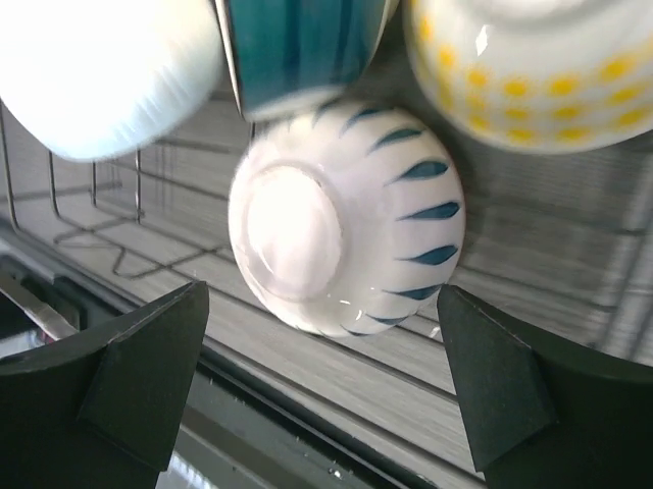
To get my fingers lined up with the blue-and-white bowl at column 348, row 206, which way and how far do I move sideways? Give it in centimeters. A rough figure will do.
right 1 cm

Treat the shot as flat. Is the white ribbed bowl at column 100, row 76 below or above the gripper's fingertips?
above

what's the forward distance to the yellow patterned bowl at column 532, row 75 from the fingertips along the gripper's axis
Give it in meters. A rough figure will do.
roughly 0.03 m

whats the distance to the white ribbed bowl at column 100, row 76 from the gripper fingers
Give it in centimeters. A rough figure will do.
roughly 13 cm

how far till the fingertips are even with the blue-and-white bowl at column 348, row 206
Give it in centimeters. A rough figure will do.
roughly 2 cm

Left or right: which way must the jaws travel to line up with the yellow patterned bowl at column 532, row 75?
right

